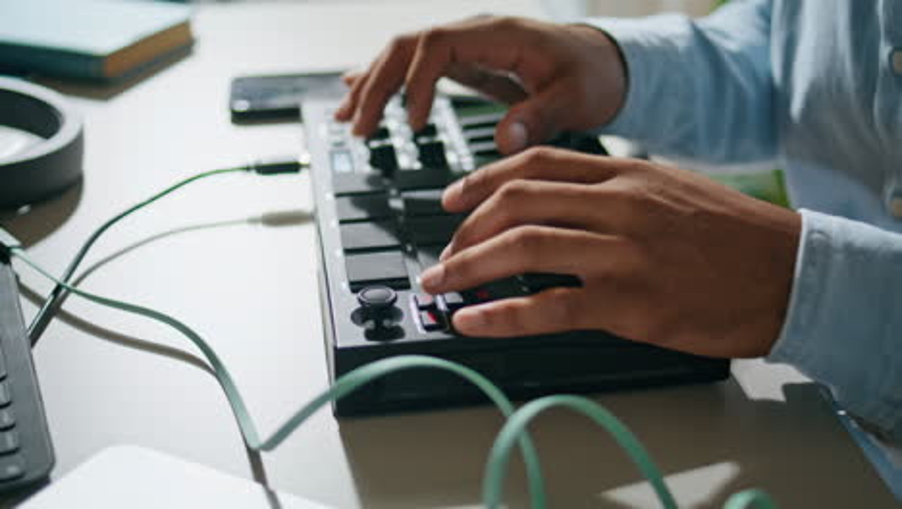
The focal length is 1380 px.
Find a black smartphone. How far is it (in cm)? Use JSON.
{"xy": [278, 95], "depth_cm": 97.0}
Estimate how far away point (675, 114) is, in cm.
94.5
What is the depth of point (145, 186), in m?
0.855
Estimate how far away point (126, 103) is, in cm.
97.0
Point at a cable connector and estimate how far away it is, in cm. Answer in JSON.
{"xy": [278, 164], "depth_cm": 86.1}
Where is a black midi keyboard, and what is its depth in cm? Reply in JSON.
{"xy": [411, 238], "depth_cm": 73.6}
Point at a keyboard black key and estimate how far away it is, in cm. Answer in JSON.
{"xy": [550, 280], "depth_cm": 69.4}
